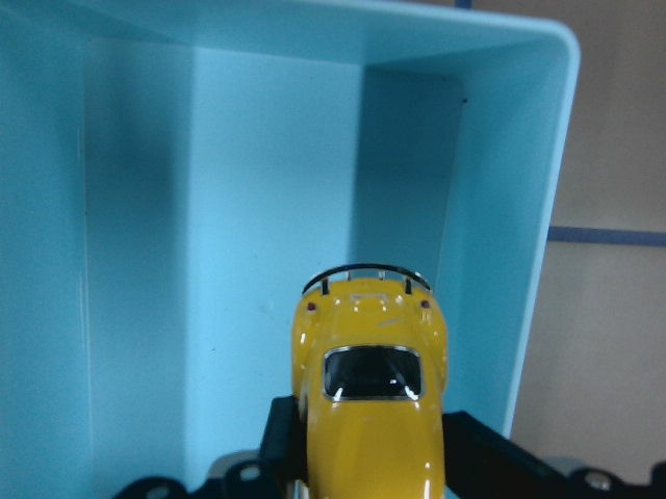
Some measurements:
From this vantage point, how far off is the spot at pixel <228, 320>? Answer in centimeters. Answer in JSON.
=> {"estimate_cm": 30.8}
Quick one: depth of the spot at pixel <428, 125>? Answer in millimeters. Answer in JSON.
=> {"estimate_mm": 292}
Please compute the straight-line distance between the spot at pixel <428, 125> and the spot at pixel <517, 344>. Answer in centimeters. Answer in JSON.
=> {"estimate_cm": 13.9}
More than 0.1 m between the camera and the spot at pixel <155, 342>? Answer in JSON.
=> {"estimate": true}
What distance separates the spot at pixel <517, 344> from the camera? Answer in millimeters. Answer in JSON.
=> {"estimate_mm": 226}
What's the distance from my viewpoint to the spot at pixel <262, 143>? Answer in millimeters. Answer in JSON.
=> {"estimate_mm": 286}
